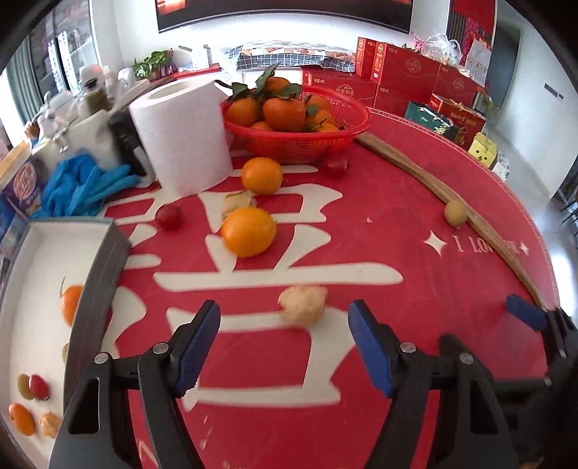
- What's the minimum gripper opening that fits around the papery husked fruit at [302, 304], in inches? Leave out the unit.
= 1.0
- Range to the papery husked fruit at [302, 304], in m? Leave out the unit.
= 0.119
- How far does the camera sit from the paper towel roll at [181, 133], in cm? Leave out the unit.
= 14.8
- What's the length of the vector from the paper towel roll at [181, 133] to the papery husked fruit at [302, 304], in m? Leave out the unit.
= 0.156
